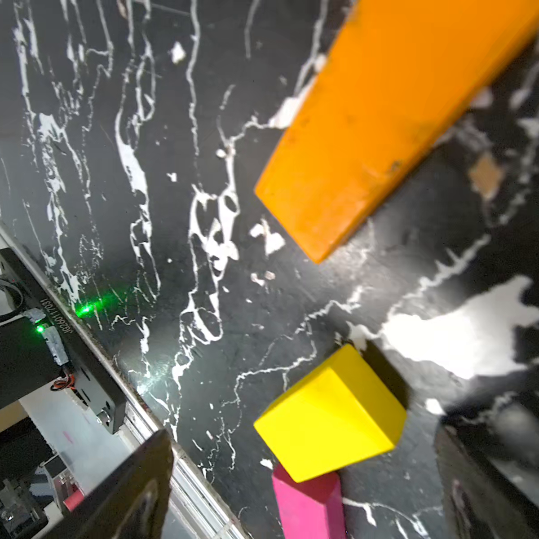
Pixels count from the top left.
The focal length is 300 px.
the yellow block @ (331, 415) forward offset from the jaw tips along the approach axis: 9 millimeters.
